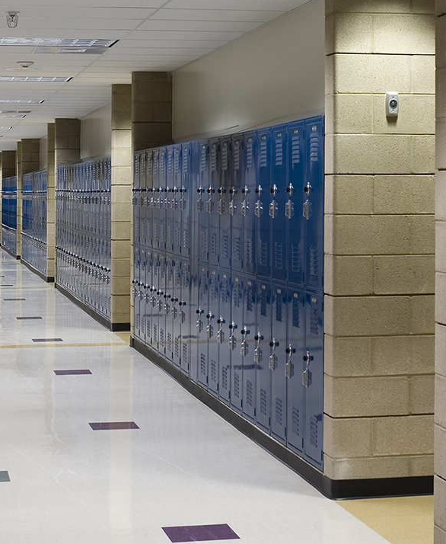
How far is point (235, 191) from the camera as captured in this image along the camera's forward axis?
6.54 metres

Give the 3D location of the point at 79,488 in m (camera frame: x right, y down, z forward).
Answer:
(-0.70, 1.06, 5.11)

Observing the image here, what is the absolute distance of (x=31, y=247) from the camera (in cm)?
2010

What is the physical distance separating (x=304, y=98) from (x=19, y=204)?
16424mm

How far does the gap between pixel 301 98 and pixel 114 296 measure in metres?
5.47

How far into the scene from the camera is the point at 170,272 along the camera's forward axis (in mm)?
8517

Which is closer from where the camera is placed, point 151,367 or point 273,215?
point 273,215

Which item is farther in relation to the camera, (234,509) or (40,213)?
(40,213)

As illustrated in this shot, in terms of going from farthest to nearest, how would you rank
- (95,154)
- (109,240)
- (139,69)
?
(95,154)
(109,240)
(139,69)

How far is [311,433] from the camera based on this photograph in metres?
5.31

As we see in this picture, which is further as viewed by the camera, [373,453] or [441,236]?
[373,453]

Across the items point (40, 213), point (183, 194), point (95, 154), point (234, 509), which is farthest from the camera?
point (40, 213)

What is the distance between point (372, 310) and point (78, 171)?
8915 mm

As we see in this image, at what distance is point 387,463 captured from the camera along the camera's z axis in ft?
16.8

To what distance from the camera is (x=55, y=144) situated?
15291 mm

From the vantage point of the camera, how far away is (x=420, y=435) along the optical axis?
17.0 ft

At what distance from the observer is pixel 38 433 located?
20.7 ft

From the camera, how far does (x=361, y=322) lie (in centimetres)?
504

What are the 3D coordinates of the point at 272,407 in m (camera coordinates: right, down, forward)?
(0.29, 0.77, 5.93)

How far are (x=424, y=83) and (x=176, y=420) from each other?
2.88 meters

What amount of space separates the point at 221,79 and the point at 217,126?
1.24 ft

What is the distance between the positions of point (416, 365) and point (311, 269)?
2.33ft

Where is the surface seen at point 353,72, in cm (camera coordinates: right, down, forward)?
(63, -96, 498)
